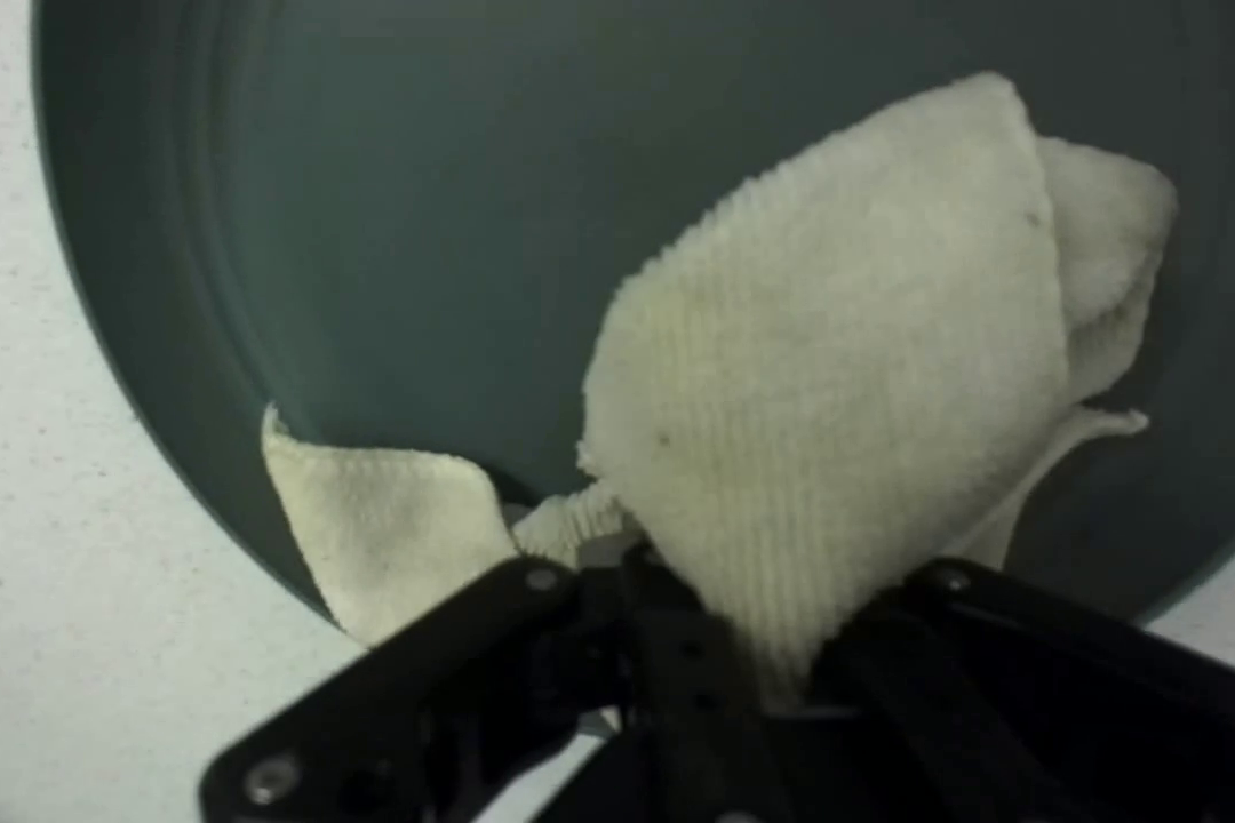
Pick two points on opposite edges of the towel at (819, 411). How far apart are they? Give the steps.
True span ≈ 19.2 cm
Opposite edges: (359, 638), (1164, 243)
Apparent span = √((1164 − 359)² + (638 − 243)²) = 897 px
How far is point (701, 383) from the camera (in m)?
0.12
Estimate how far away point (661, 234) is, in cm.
18.7
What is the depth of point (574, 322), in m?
0.20
